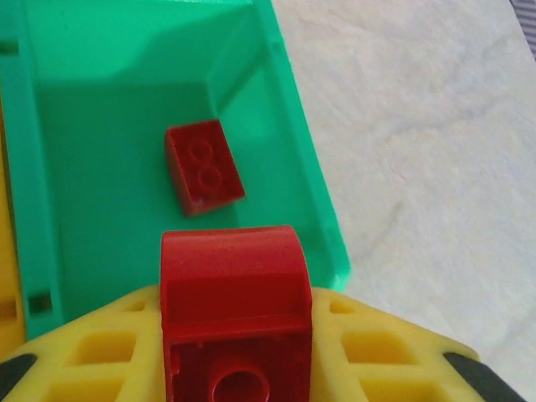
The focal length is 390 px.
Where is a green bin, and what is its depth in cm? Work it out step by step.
Location: (306, 175)
Opposite edges: (8, 154), (304, 114)
Apparent size = √((304 − 8)² + (154 − 114)²) = 299 px
True size ≈ 11.9 cm
Distance from the camera = focal length × true size / apparent size = 390 × 11.9 / 299 = 15.5 cm
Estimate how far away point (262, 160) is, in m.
0.20
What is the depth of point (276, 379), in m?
0.08
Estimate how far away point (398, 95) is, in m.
0.32
